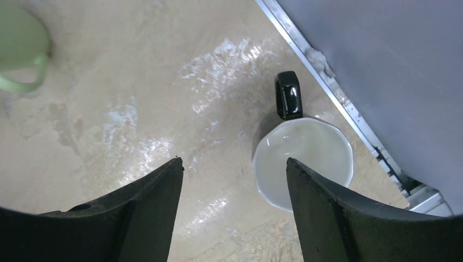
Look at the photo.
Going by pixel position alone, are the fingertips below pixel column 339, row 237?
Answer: no
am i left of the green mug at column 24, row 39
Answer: no
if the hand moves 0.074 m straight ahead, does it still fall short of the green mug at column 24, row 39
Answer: yes
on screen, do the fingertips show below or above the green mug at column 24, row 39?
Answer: below
